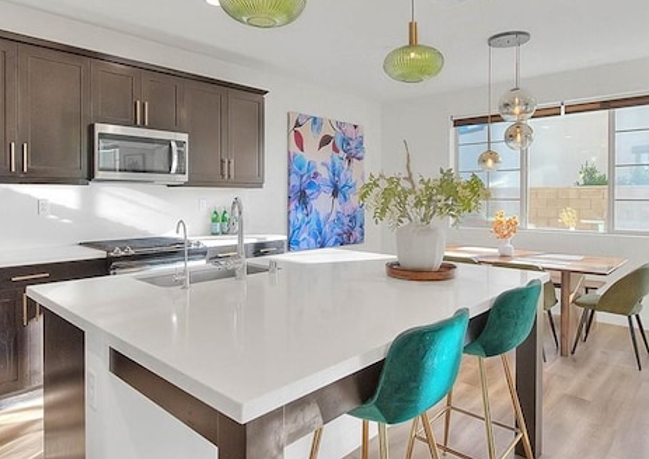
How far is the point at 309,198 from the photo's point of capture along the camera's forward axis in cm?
517

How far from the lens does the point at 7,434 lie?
2.34 m

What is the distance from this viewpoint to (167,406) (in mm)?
1148

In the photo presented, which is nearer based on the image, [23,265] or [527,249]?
[23,265]

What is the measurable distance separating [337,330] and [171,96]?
9.54 feet

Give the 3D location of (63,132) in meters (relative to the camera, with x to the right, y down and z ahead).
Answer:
(-1.83, -0.68, 2.90)

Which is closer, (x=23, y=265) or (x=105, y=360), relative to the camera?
(x=105, y=360)

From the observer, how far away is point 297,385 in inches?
38.4

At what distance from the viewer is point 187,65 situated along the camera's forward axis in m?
3.87

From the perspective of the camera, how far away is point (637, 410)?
292 centimetres

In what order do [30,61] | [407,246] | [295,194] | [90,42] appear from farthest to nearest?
[295,194] → [90,42] → [30,61] → [407,246]

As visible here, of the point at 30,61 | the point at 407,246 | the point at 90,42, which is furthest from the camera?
the point at 90,42

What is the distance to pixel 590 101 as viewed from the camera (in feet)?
15.8

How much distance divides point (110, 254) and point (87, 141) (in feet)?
2.83

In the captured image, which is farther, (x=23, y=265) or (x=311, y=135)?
(x=311, y=135)

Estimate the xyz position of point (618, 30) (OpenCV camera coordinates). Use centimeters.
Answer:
(232, -159, 362)

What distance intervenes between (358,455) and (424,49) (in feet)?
6.60

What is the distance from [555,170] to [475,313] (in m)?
4.11

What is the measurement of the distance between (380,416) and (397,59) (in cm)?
160

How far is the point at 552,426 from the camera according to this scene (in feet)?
8.87

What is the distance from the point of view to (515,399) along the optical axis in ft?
6.83

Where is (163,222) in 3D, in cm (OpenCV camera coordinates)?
(-145, -7, 385)

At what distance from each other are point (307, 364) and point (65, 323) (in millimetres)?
1091
